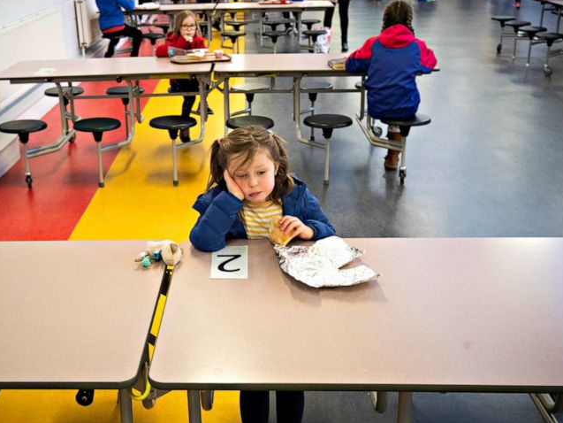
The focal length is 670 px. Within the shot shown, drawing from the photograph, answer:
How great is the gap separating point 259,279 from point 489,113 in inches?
213

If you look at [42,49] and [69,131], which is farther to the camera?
[42,49]

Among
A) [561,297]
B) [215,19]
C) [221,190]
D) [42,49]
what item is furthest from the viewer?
[215,19]

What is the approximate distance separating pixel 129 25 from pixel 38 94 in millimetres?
3374

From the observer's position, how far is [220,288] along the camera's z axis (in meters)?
1.78

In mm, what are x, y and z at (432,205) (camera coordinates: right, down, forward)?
(972, -38, 4442)

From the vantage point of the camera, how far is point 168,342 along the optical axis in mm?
1519

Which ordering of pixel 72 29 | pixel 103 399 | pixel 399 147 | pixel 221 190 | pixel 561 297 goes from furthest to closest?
pixel 72 29 → pixel 399 147 → pixel 103 399 → pixel 221 190 → pixel 561 297

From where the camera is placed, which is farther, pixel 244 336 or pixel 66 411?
pixel 66 411

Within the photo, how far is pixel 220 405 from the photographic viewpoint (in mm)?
2485

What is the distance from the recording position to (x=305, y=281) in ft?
5.86

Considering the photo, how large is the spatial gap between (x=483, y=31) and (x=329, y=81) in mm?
4997

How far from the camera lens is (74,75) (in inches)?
186

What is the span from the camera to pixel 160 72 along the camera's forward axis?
4.78 meters

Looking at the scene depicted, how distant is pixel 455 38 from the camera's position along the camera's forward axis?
11099 millimetres

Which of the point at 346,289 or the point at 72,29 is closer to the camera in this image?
the point at 346,289

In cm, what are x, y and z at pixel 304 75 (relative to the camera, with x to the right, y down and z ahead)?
(16, -99, 491)

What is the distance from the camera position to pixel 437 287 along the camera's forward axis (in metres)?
1.81

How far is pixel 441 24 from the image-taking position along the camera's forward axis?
41.7 ft

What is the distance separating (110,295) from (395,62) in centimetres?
337

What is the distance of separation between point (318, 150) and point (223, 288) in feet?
12.6

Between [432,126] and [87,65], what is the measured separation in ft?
10.3

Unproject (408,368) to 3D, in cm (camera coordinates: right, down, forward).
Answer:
(27, 33, 144)
